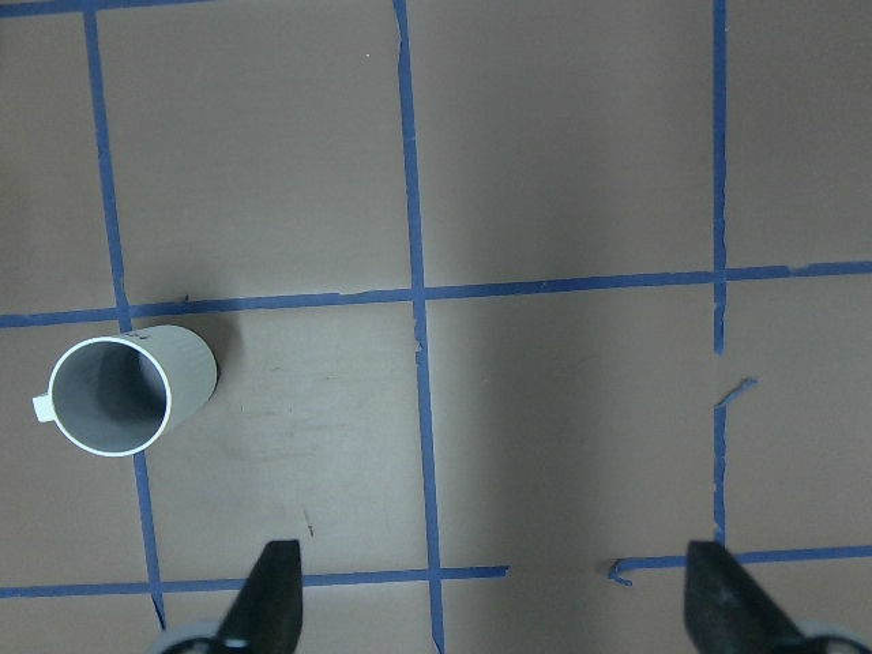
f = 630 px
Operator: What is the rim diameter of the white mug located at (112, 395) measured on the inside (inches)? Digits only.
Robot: 3
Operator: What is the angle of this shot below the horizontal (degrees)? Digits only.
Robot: 83
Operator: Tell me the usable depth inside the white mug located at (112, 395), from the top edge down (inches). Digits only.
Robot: 4
